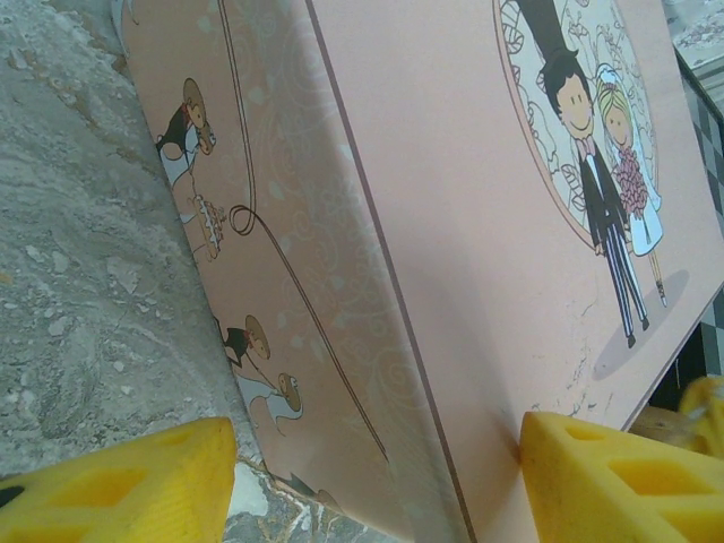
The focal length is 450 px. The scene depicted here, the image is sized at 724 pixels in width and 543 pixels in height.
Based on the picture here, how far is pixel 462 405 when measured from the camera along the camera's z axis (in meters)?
0.084

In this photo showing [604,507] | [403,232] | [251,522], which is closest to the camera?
[604,507]

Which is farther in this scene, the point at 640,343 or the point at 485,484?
the point at 640,343

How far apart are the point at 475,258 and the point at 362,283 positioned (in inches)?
1.09

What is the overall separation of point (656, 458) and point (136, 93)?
0.159 meters

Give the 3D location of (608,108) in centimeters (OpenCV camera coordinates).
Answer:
(8.6, -5.8, 15.6)

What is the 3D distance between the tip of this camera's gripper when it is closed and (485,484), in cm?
2.4

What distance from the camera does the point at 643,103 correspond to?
0.603 ft

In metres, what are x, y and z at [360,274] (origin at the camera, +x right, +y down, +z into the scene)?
(-0.001, 0.000, 0.079)

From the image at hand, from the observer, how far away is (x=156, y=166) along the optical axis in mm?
137

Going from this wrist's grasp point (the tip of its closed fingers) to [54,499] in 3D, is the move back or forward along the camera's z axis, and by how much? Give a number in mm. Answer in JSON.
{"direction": "back", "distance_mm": 31}

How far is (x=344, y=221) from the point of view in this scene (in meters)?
0.078

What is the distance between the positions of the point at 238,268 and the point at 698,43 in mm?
711

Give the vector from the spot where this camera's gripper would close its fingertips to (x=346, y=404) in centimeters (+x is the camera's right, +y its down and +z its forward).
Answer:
(-0.6, -0.7, 0.2)

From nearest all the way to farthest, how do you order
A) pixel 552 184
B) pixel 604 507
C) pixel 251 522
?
pixel 604 507 < pixel 552 184 < pixel 251 522

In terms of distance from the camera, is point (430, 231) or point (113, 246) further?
point (113, 246)

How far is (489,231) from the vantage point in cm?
9.7

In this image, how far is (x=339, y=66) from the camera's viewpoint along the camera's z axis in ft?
0.253

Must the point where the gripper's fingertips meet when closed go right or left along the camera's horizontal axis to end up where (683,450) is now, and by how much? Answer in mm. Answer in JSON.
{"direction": "right", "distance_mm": 50}

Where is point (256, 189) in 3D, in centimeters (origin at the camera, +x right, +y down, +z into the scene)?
(-2.5, -1.8, 9.8)

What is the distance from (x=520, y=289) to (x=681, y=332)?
113 mm

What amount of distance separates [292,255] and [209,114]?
41 millimetres

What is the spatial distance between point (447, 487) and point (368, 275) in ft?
0.134

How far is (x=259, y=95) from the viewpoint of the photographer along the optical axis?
0.087 m

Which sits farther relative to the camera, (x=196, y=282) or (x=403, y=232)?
(x=196, y=282)

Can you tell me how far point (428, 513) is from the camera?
0.083 meters

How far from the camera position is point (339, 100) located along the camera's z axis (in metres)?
0.076
